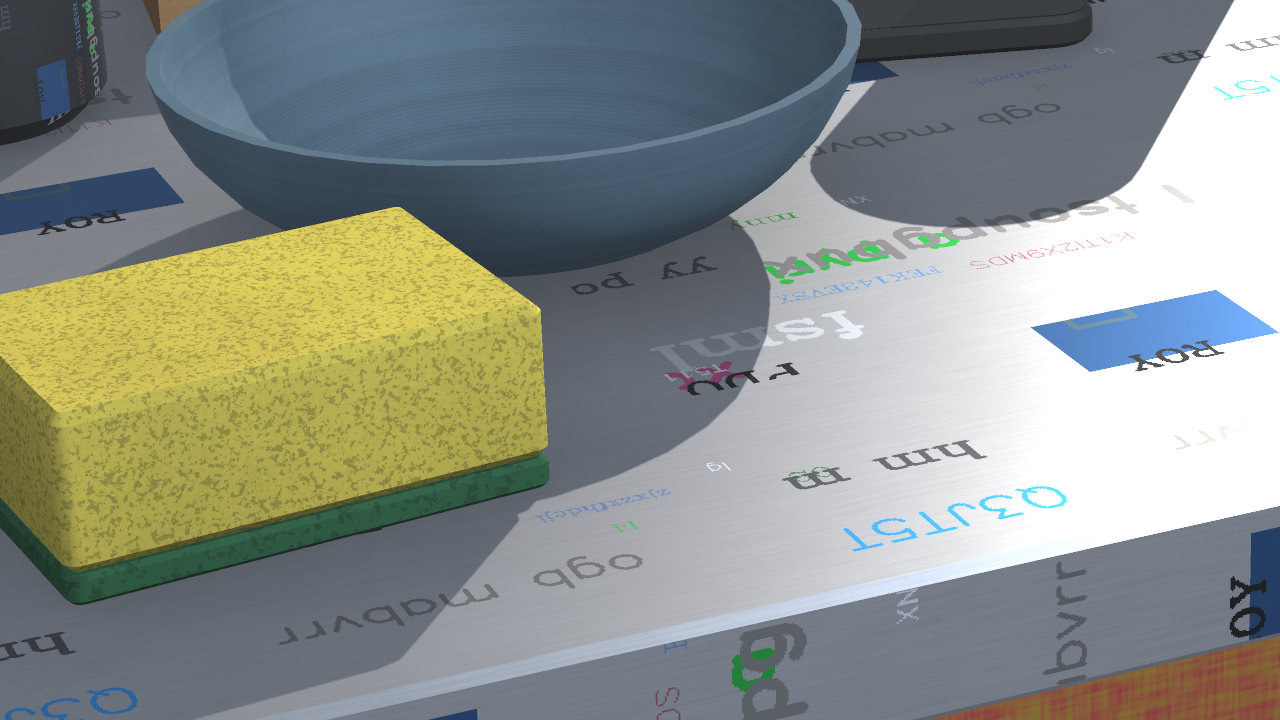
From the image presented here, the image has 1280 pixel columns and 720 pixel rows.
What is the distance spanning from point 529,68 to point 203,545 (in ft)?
0.763

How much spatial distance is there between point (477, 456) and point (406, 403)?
0.019 meters

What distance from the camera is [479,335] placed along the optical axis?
2.375 ft

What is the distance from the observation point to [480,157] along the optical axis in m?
0.894

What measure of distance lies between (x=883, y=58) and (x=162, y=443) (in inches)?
11.88

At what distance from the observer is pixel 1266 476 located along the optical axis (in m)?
0.734

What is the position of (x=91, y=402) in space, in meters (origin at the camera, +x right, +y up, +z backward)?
(-0.095, -0.007, -0.695)

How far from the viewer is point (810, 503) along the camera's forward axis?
2.400 feet

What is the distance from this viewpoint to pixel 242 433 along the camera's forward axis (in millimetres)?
708

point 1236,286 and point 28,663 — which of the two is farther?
point 1236,286

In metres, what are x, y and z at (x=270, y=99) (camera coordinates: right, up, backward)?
(-0.082, 0.058, -0.890)

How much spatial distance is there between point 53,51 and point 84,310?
7.81 inches

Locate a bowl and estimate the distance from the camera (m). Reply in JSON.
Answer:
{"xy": [504, 109], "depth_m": 0.910}

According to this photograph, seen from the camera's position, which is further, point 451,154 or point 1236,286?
point 451,154

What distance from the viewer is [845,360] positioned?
0.791 meters

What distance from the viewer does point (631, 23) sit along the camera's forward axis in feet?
3.001

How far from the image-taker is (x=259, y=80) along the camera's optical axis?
0.891 m

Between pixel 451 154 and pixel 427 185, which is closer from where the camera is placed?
pixel 427 185
